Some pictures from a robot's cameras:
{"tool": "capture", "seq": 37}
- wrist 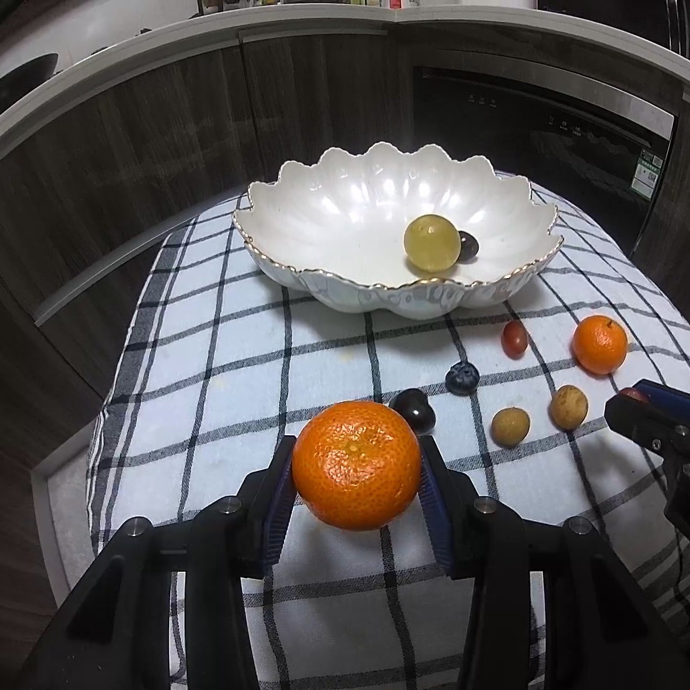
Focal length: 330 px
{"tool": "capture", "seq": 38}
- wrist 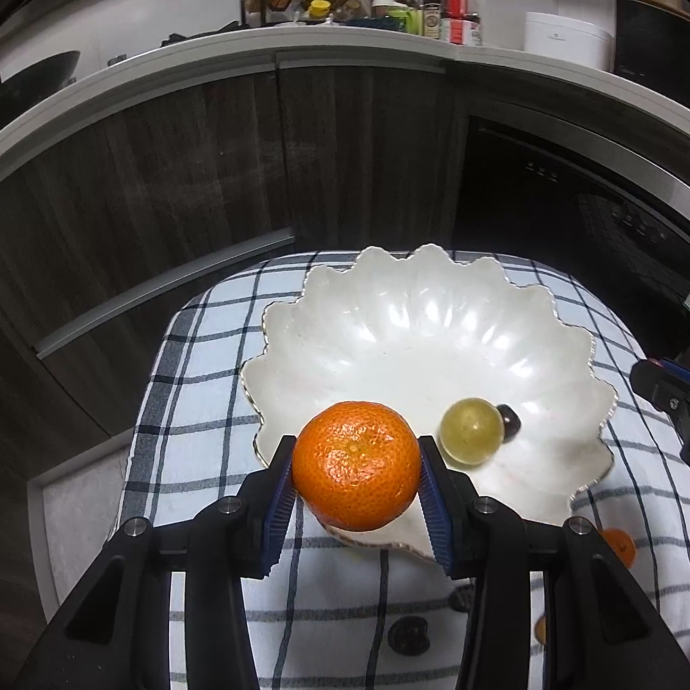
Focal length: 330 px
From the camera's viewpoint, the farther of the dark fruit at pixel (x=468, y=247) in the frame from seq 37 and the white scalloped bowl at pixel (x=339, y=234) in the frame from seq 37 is the white scalloped bowl.
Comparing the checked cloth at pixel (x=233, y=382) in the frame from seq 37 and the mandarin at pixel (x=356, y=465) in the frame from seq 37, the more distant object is the checked cloth.
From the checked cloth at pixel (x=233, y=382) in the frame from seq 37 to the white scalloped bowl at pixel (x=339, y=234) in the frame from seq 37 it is 19cm.
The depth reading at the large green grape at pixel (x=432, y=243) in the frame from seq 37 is 24cm.
